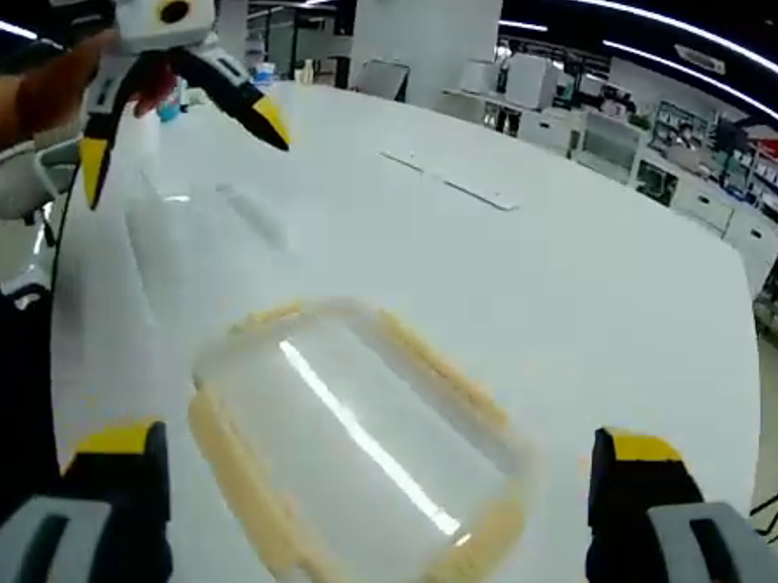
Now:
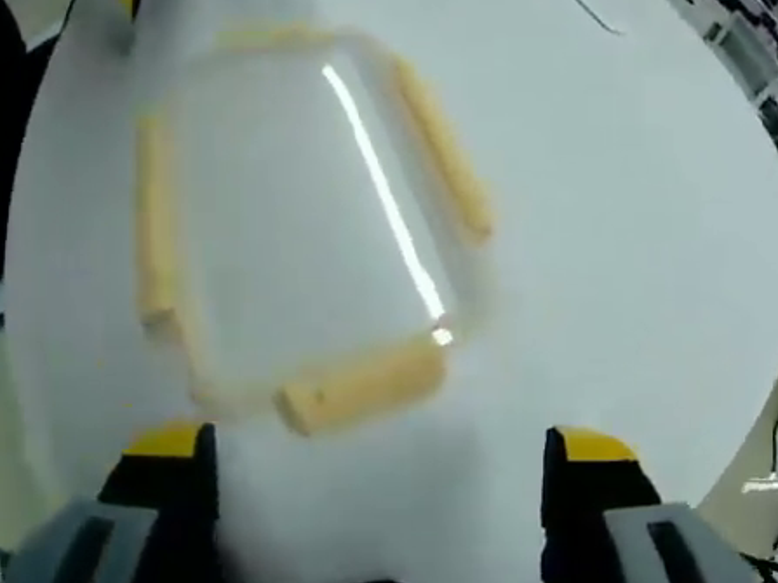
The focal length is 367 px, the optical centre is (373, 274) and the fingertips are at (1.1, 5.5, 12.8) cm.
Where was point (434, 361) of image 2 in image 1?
[514, 510]
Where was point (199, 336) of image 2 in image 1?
[334, 567]
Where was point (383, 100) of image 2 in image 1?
[387, 353]
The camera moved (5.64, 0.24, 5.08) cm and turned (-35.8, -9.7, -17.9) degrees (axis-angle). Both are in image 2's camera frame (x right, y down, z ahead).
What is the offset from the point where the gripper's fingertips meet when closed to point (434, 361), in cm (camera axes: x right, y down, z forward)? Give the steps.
Match in image 1: (514, 510)
Lens distortion: noticeable, but triangulation still works here
Corrected for the turn = (514, 510) rotated by (35.8, 9.7, 17.9) degrees = (518, 298)
Disparity in x = 518 − 434 = 84 px
Pixels from centre = 518 − 373 = 145 px
Depth = (focal length × move right − pixels from centre × move ahead) / disparity = (367 × 5.64 − 145 × 5.08) / 84 = (2069.88 − 736.6) / 84 = 1333.28 / 84 = 15.9 cm
Right of the camera = (x − centre x) × depth / focal length = (434 − 373) × 15.9 / 367 = 2.6 cm
Down from the camera = (y − centre y) × depth / focal length = (361 − 274) × 15.9 / 367 = 3.8 cm
Offset = (right, down, depth) − fingertips = (2.6, 3.8, 15.9) − (1.1, 5.5, 12.8) = (1.5, -1.7, 3.1) cm
Between the fingers? no
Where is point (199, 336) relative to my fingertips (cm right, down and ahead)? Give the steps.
Match in image 1: (334, 567)
Lens distortion: too large to triangulate
Depth by eye ≈ 14.3 cm
Right of the camera ≈ -7.5 cm
Down from the camera ≈ 2.7 cm
Offset = (right, down, depth) − fingertips = (-7.5, 2.7, 14.3) − (1.1, 5.5, 12.8) = (-8.6, -2.8, 1.5) cm
Between the fingers? no
